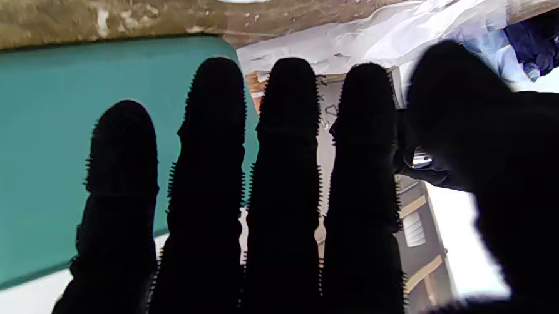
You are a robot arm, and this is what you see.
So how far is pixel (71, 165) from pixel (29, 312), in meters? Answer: Approx. 0.441 m.
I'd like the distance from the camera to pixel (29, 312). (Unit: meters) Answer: Approx. 0.515 m.
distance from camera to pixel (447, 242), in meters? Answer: Approx. 1.219 m.
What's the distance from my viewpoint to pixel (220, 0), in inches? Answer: Approx. 9.0 in.
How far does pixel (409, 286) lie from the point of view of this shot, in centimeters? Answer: Approx. 103.8 cm.
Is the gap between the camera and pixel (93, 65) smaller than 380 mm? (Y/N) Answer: Y.
